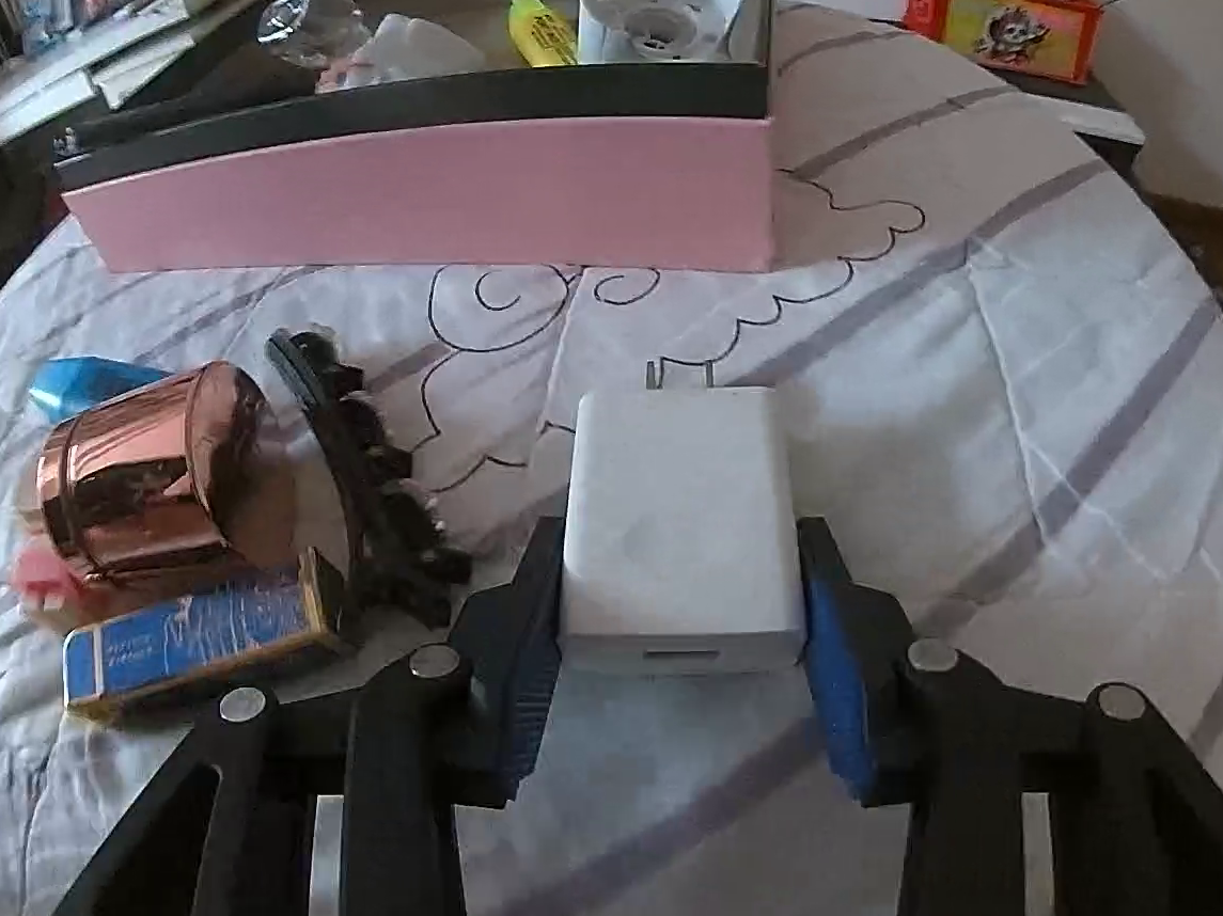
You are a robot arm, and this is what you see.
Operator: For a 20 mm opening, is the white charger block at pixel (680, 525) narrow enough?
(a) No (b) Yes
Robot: a
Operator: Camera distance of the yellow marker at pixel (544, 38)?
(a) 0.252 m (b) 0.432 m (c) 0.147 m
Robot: a
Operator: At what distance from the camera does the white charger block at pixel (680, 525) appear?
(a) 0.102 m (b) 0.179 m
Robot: a
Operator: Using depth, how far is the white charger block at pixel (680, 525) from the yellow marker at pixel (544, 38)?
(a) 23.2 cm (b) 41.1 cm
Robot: a
